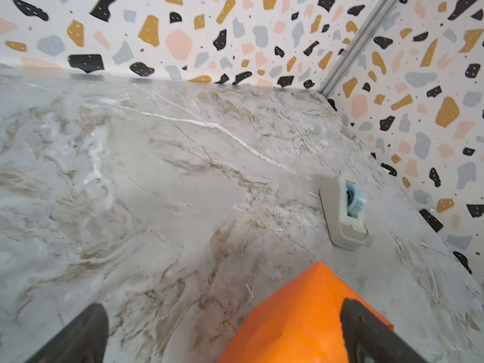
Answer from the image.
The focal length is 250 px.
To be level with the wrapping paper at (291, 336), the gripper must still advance 5 centimeters.
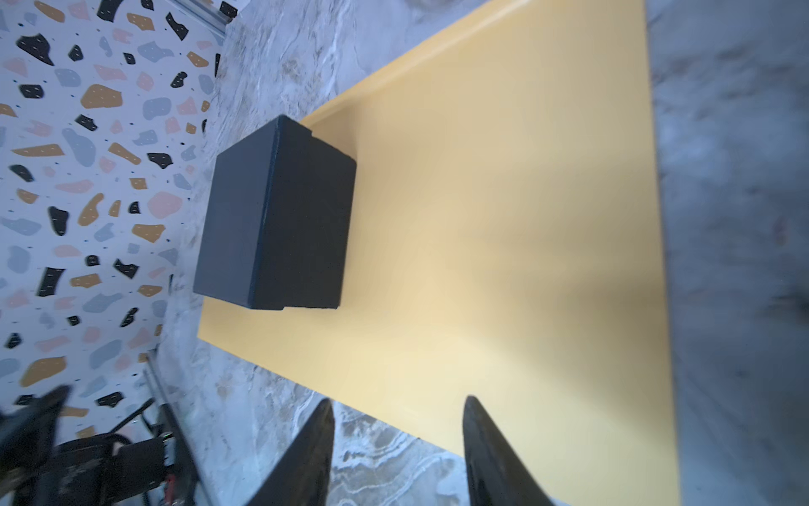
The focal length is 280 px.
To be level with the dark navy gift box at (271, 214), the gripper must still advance 12 centimeters.
